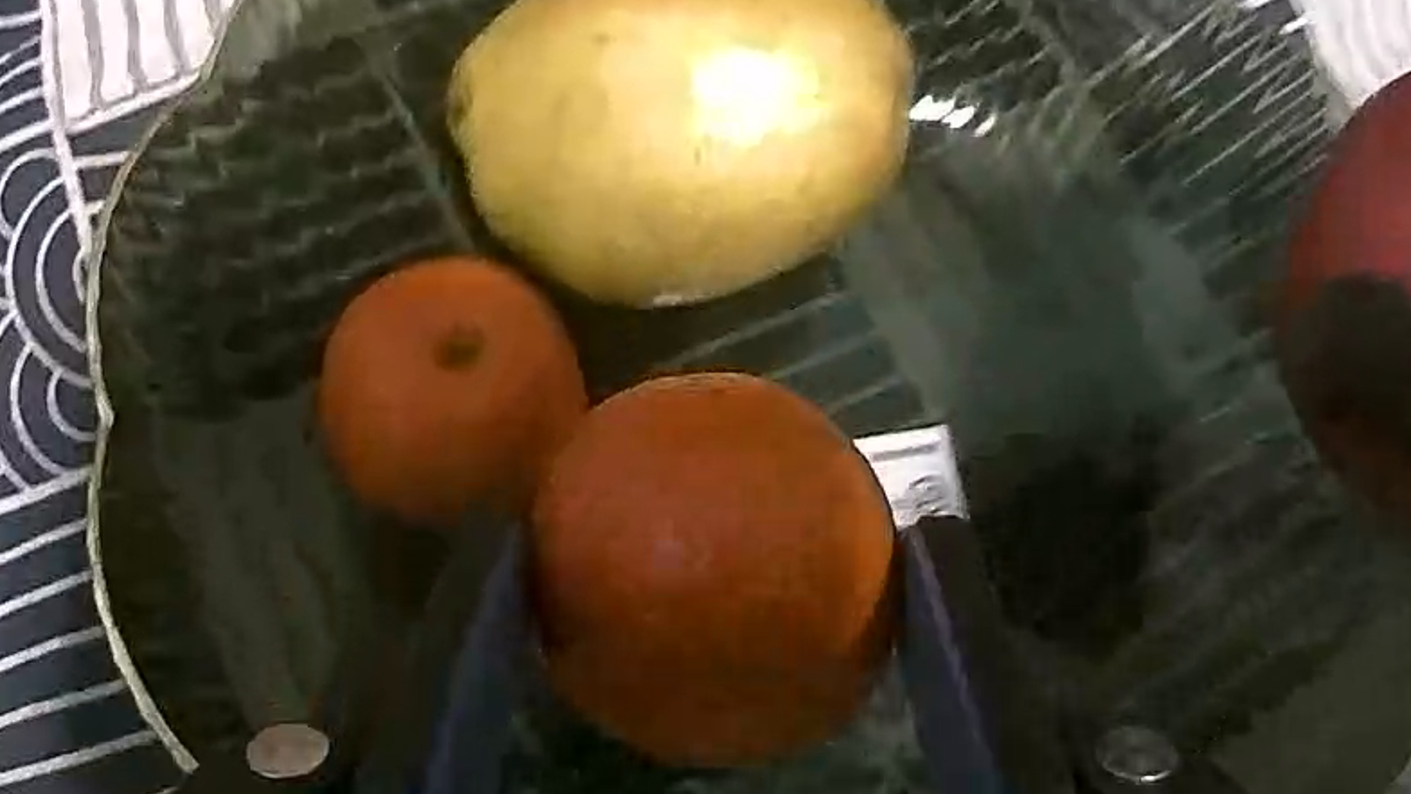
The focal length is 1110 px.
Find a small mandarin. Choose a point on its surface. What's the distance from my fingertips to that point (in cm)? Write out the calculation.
Where the fingertips would meet: at (700, 544), depth ≈ 13.1 cm
Small mandarin: at (452, 386), depth ≈ 16.5 cm
Ahead = object depth - fingertip depth = 16.5 - 13.1 = 3.4 cm
Right of the fingertips ≈ -3.8 cm
Down from the fingertips ≈ -1.5 cm
Distance = √(ahead² + right² + down²) = √(3.4² + (-3.8)² + (-1.5)²) = 5.3 cm
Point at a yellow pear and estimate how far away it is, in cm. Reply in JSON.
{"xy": [686, 107], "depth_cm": 17.5}
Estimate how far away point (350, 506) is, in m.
0.189
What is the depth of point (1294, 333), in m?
0.128
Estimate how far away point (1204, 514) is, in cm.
21.3
